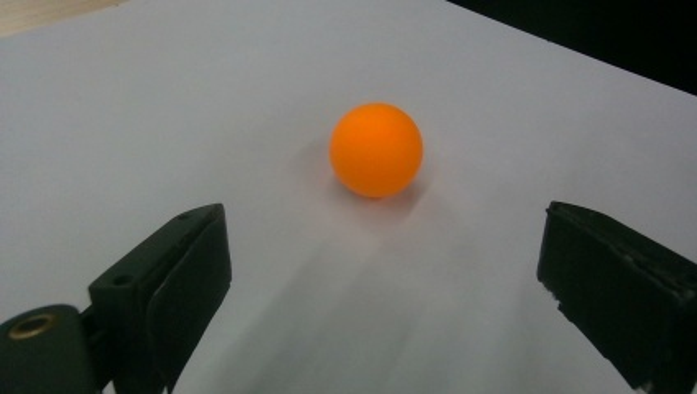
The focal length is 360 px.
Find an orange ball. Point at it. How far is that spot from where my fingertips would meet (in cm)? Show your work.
Where the fingertips would meet: pixel (379, 220), depth ≈ 11.4 cm
Orange ball: pixel (375, 145), depth ≈ 13.6 cm
Forward = object depth - fingertip depth = 13.6 - 11.4 = 2.2 cm
Right of the fingertips ≈ 0.1 cm
Down from the fingertips ≈ -2.7 cm
Distance = √(forward² + right² + down²) = √(2.2² + 0.1² + (-2.7)²) = 3.5 cm
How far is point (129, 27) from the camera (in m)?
0.23
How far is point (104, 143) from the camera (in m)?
0.17
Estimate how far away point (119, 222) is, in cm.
14.5
